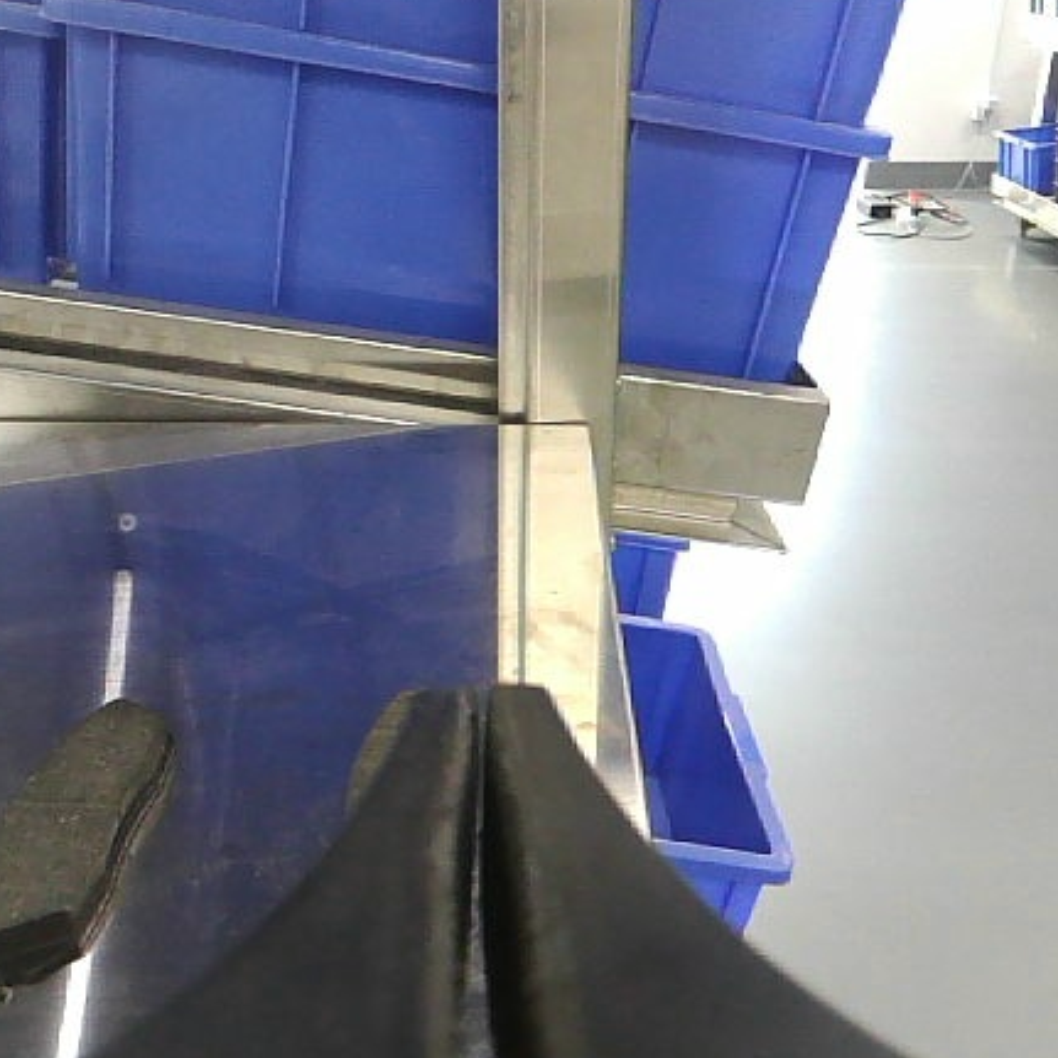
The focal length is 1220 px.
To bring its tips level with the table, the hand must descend 6.5 inches.
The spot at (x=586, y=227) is 4.3 inches above the table.
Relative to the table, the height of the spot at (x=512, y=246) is 3.9 inches.
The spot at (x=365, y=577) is 0.0 inches above the table.
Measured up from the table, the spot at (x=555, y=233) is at 4.1 inches.
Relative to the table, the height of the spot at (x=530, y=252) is 3.8 inches.
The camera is 9.5 inches above the table.
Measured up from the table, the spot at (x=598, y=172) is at 5.4 inches.
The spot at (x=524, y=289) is 3.0 inches above the table.
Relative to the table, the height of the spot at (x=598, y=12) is 8.3 inches.
